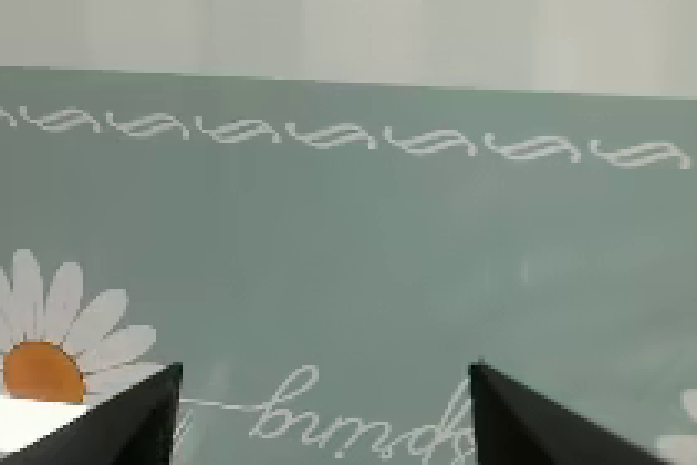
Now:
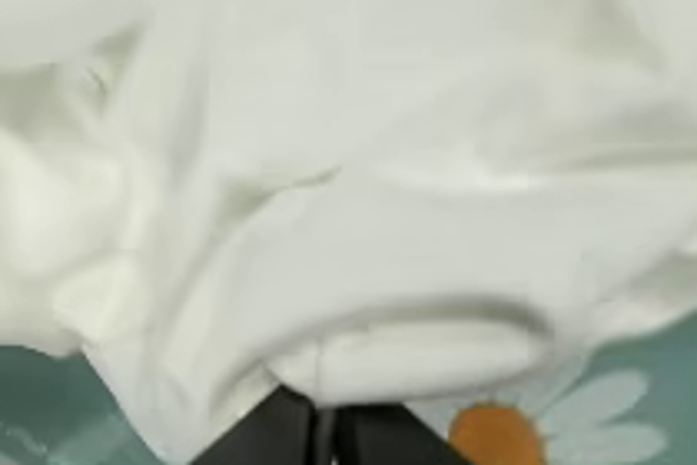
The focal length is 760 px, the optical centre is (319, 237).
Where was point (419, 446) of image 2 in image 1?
on the gripper
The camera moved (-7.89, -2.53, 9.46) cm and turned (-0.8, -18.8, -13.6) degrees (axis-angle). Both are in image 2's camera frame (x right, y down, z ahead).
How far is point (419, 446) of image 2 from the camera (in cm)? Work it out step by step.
Same point in image 1: it moves with the camera, so can't triangulate
Depth ≈ 14.2 cm
